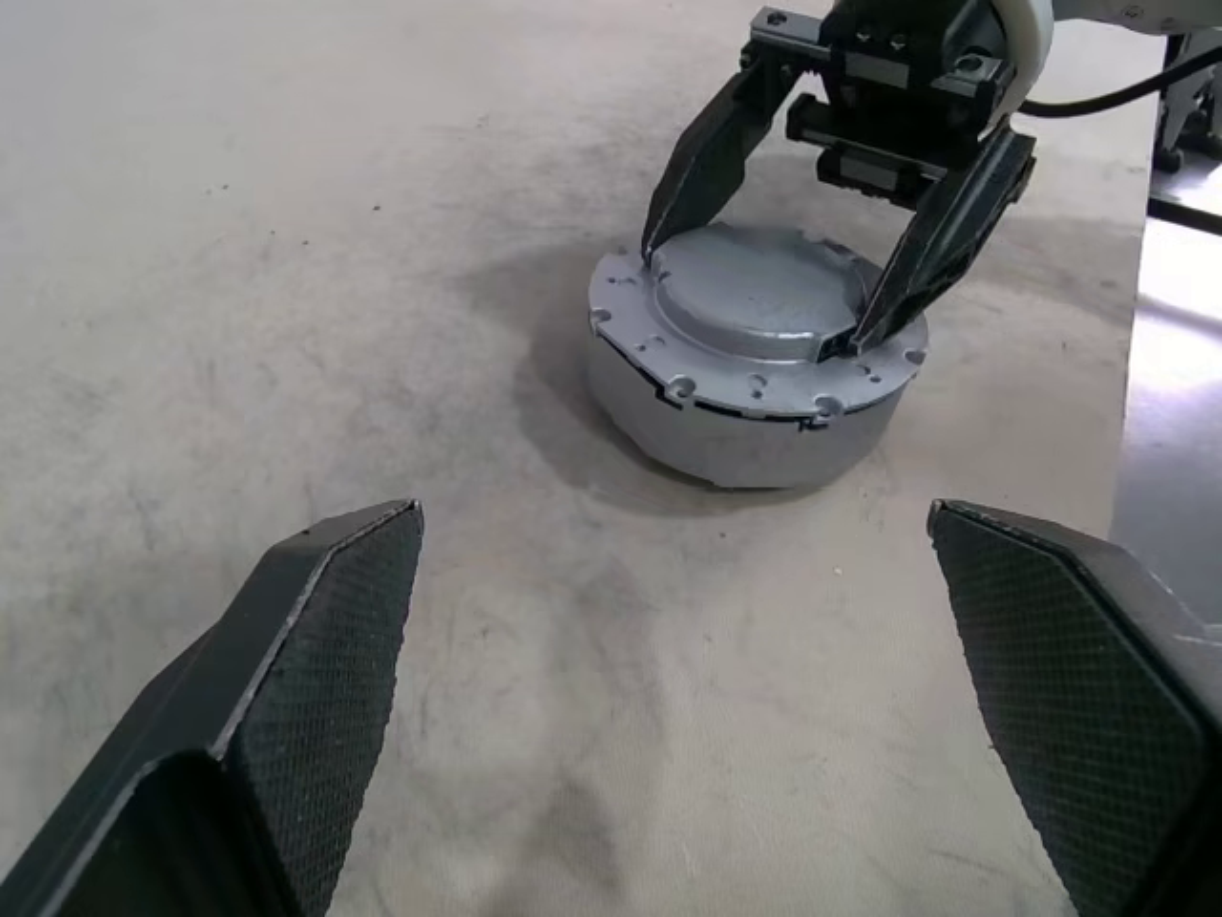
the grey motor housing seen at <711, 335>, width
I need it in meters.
0.088 m
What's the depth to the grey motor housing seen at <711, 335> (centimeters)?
18.8 cm
